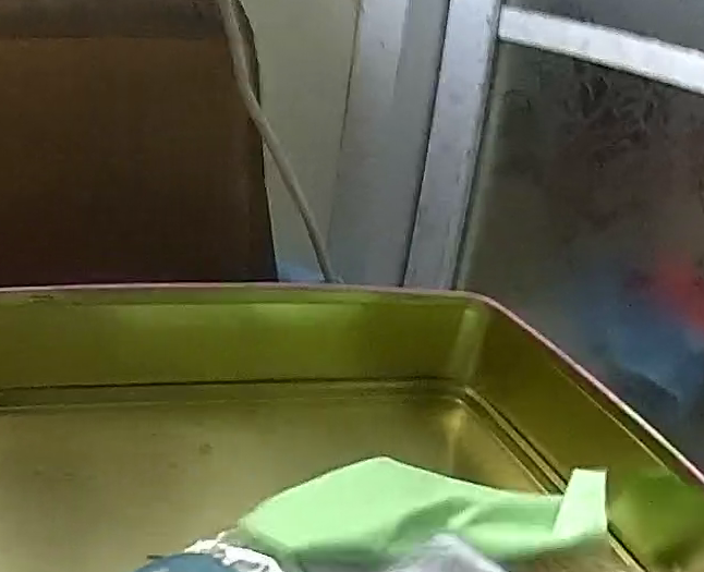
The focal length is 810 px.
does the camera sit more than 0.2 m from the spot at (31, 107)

yes

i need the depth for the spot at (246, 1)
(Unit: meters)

0.518 m

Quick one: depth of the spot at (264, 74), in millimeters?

549 mm

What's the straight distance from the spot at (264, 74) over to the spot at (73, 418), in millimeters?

281 mm

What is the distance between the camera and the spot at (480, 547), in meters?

0.296 m

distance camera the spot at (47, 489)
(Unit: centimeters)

32.8 cm

